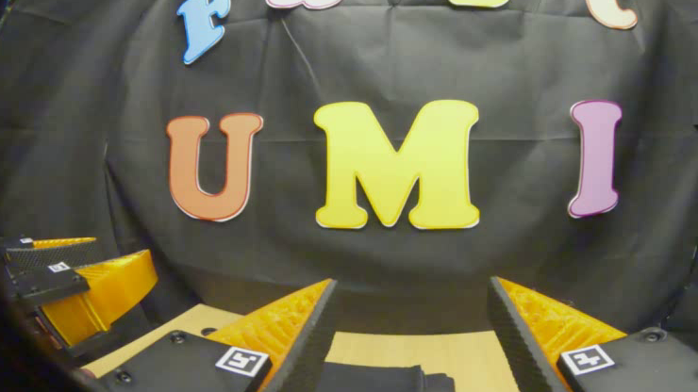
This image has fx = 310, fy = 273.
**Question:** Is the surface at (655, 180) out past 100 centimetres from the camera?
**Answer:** No

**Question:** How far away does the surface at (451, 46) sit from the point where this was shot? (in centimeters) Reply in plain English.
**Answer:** I'd say 59.7 centimetres.

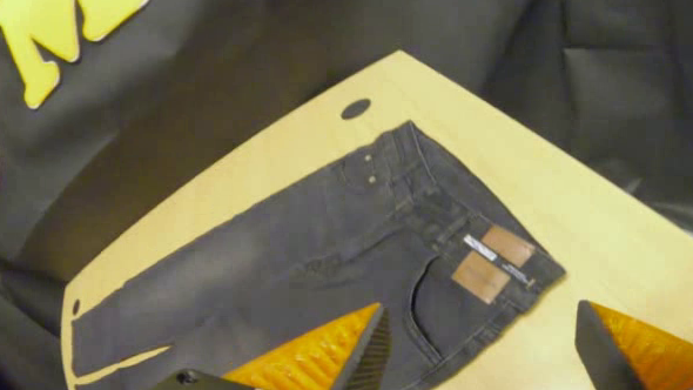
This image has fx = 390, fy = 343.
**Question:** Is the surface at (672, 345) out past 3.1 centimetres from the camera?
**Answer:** Yes

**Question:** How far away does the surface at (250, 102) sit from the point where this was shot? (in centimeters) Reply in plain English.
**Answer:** I'd say 70.3 centimetres.

